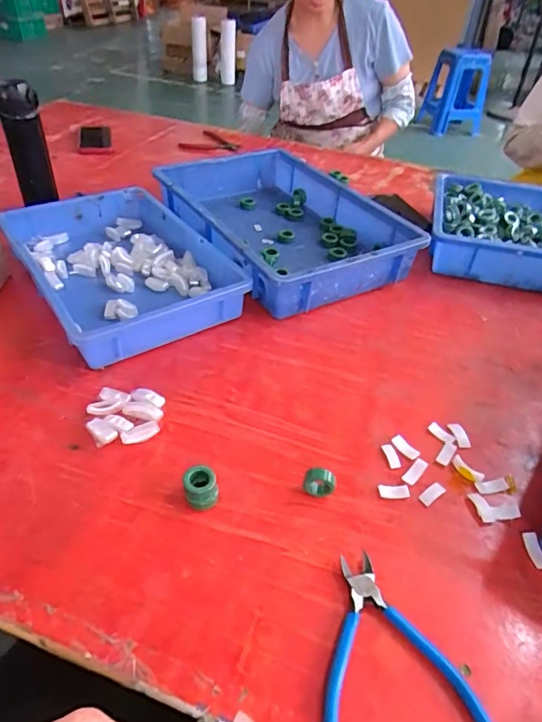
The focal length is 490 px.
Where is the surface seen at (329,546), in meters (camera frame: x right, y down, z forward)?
(0.053, 0.168, 0.441)

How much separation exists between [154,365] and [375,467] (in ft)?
0.950

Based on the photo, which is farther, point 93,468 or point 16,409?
point 16,409

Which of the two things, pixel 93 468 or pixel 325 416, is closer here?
pixel 93 468

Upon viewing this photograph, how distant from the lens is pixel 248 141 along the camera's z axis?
1.258 meters

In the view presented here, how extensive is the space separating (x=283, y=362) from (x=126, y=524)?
0.275m

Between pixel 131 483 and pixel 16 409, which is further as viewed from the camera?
pixel 16 409

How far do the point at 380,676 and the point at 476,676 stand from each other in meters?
0.074

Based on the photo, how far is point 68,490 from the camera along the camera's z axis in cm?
46.2

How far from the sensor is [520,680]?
368 millimetres

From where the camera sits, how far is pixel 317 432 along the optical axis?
0.534 m

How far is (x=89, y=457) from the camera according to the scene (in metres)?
0.496

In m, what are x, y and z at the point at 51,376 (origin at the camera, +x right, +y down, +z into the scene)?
(-0.263, 0.019, 0.582)

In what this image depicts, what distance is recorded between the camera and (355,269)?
0.698 m

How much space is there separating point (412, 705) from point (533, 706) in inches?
3.54

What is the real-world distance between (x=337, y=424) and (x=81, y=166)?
871mm

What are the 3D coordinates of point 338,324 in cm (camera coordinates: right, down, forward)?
(9.6, -5.2, 69.5)

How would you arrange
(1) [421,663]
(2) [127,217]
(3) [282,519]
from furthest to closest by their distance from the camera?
(2) [127,217] > (3) [282,519] > (1) [421,663]

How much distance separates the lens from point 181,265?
29.23 inches

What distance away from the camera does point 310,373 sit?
60.9cm

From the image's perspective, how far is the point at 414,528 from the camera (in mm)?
459

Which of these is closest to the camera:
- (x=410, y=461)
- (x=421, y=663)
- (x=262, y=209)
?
(x=421, y=663)

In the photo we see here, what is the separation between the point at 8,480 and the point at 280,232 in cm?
59.2
